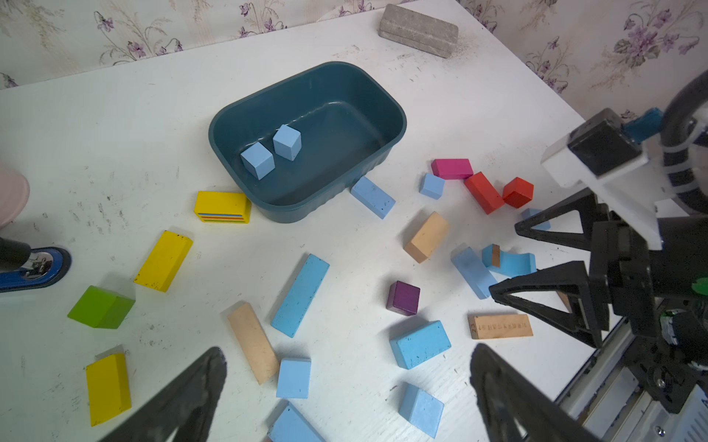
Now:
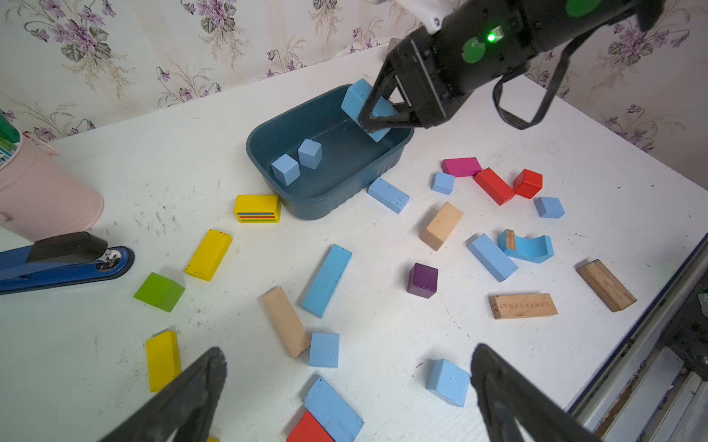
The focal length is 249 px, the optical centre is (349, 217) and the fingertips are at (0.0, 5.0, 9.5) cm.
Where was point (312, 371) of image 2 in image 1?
[280, 398]
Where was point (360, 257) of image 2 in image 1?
[338, 268]
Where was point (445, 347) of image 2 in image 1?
[420, 369]
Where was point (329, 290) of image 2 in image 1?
[302, 307]
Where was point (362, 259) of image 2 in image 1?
[340, 270]
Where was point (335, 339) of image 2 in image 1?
[306, 365]
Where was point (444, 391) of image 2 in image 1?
[416, 423]
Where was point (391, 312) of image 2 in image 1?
[367, 331]
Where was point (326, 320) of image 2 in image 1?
[298, 340]
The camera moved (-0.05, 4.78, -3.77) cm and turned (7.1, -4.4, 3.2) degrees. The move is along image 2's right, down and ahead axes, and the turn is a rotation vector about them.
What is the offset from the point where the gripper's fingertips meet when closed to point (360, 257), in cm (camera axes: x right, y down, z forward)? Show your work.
In image 1: (338, 268)
Lens distortion: small
With the camera's turn undone = (338, 268) rotated by (-7.1, 4.4, -3.2) degrees = (361, 301)
Shift in y = 301 - 257 = 44 px
Pixels from centre = 301 - 217 = 84 px
Depth = (focal length * move down - pixels from centre * move ahead) / shift = (249 * 4.78 - 84 * (-3.77)) / 44 = (1190.22 - (-316.68)) / 44 = 1506.9 / 44 = 34.2 cm
Right of the camera ≈ 1.5 cm
Down from the camera ≈ 5.2 cm
Offset = (right, down, depth) - fingertips = (1.5, 5.2, 34.2) - (0.0, 5.0, 9.5) = (1.5, 0.2, 24.7) cm
Would closing now pinch that exact spot? no
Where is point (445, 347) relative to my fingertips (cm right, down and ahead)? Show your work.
In image 1: (420, 369)
Lens distortion: small
With the camera's turn undone = (420, 369) rotated by (-7.1, 4.4, -3.2) degrees = (459, 415)
Shift in y = 415 - 347 = 68 px
Pixels from centre = 415 - 217 = 198 px
Depth = (focal length * move down - pixels from centre * move ahead) / shift = (249 * 4.78 - 198 * (-3.77)) / 68 = (1190.22 - (-746.46)) / 68 = 1936.68 / 68 = 28.5 cm
Right of the camera ≈ 11.0 cm
Down from the camera ≈ 14.0 cm
Offset = (right, down, depth) - fingertips = (11.0, 14.0, 28.5) - (0.0, 5.0, 9.5) = (11.0, 9.0, 19.0) cm
Would closing now pinch that exact spot? no
